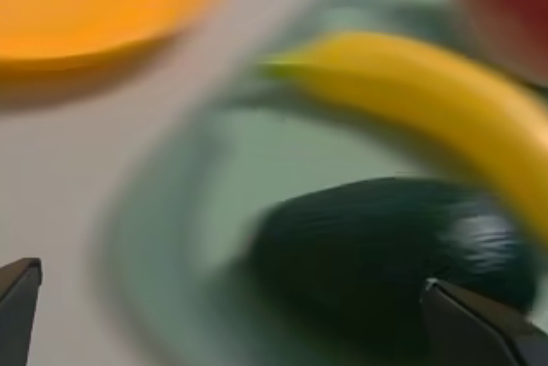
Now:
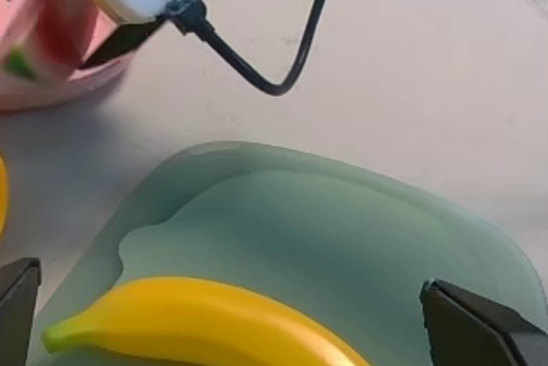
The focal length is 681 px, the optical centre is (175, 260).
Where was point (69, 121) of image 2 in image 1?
out of view
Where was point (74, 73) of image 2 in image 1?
out of view
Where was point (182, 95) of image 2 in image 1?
out of view
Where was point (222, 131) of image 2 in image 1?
out of view
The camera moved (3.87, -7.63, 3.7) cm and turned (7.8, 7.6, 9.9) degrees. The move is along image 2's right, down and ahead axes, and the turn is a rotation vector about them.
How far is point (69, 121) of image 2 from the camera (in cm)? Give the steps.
In image 1: out of view, so can't triangulate
Depth ≈ 40.5 cm
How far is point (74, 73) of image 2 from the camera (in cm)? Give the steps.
In image 1: out of view, so can't triangulate
Depth ≈ 39.1 cm
